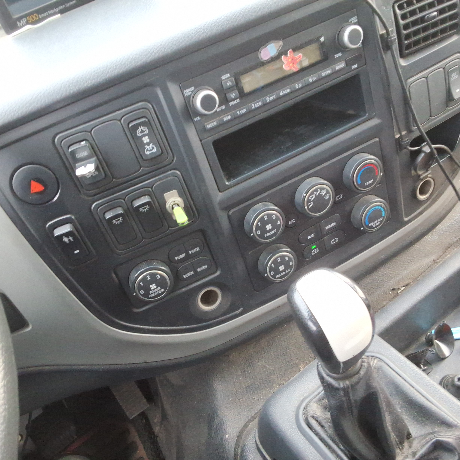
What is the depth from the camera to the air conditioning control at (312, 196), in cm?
51.5
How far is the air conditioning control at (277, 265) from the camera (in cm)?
53.8
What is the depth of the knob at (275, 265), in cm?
53.8
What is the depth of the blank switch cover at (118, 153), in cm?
42.7
